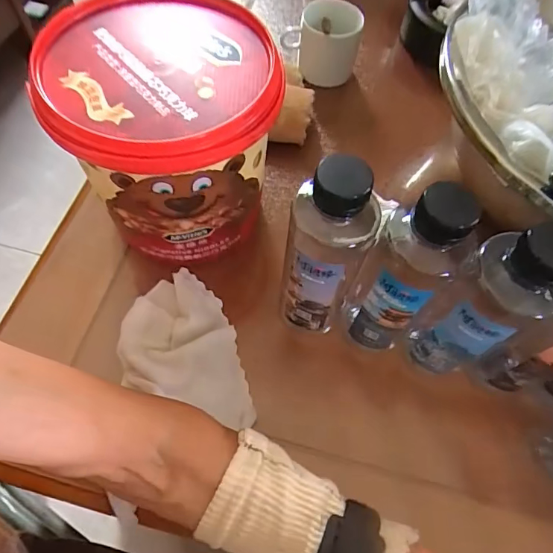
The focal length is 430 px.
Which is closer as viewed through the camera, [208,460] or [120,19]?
[208,460]

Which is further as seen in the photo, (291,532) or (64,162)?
(64,162)

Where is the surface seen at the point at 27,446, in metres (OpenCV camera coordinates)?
(-0.121, 0.082, 0.209)

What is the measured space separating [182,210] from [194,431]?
15.6 centimetres

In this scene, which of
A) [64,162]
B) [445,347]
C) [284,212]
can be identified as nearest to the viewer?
[445,347]

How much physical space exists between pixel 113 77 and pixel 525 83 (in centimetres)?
37.0

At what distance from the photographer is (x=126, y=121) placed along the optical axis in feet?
0.881

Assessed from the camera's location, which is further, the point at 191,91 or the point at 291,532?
the point at 191,91

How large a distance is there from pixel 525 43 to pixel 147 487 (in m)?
0.505

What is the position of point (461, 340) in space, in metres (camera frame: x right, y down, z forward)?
(0.124, 0.043, 0.287)

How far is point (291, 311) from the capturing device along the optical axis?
0.343m

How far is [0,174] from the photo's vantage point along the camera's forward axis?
1093mm

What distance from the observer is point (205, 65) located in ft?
0.961

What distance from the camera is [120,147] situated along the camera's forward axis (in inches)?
10.10

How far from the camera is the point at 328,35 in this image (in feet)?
1.579

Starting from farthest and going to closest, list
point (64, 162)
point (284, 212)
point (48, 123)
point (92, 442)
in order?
point (64, 162) → point (284, 212) → point (48, 123) → point (92, 442)

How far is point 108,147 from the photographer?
10.10 inches

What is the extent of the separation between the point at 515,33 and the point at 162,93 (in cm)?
34.8

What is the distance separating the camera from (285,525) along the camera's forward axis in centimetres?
25.6

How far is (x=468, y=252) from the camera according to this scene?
0.253 metres

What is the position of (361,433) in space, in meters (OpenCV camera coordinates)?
(0.102, 0.189, 0.516)

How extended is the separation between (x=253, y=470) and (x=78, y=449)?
0.333 ft

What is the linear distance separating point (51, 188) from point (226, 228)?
0.871 metres
